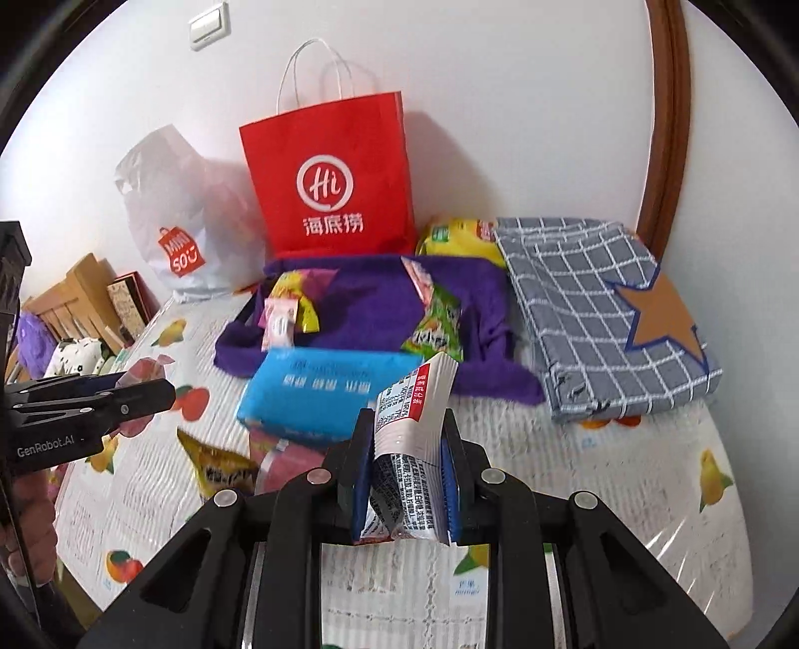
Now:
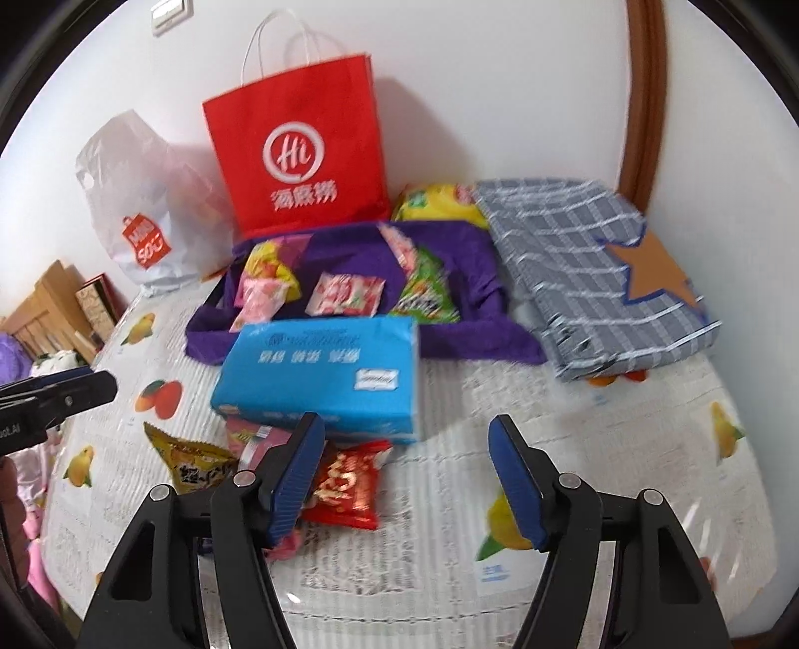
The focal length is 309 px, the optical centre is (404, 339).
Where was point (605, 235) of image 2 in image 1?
[620, 278]
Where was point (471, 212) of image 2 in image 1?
[491, 249]
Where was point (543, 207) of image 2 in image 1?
[560, 248]
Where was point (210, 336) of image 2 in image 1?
[239, 352]
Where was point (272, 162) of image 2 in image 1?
[304, 190]
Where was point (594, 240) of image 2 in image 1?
[605, 283]
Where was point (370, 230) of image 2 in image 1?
[394, 262]
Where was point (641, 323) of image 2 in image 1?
[641, 370]
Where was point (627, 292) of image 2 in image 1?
[631, 338]
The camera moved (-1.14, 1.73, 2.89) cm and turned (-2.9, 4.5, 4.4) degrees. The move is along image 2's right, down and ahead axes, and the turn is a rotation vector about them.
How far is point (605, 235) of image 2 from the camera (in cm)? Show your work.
Match in image 1: (620, 278)
Lens distortion: too large to triangulate
Depth ~ 34.9 cm
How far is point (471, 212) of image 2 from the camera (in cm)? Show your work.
Match in image 1: (491, 249)
Lens distortion: too large to triangulate
Depth ~ 40.7 cm
